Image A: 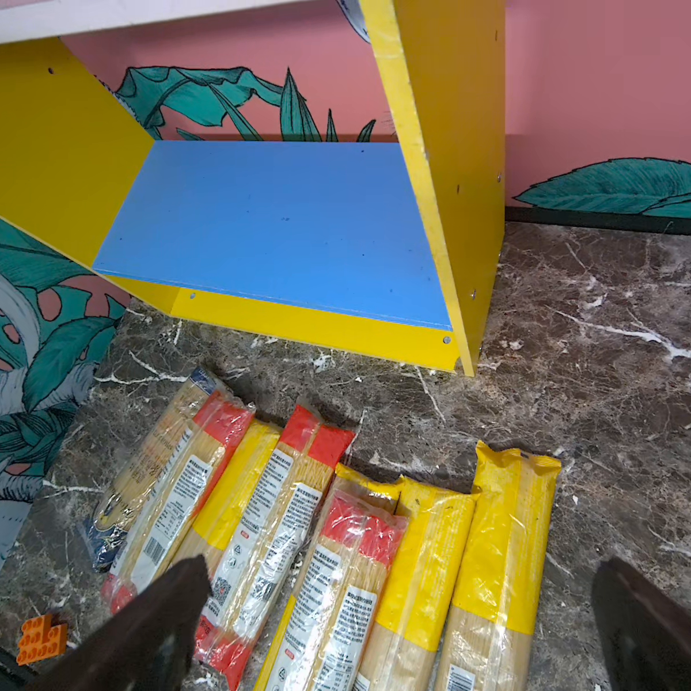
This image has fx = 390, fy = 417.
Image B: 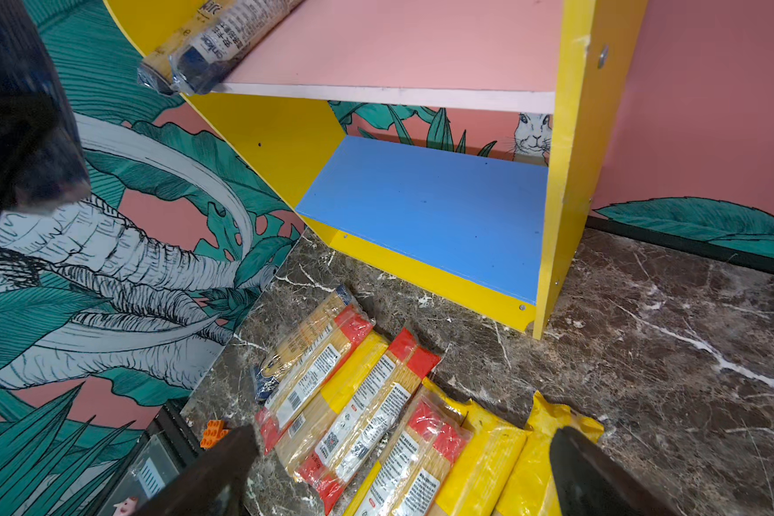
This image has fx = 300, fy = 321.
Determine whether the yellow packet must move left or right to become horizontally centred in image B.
left
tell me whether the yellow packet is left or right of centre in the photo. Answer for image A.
right
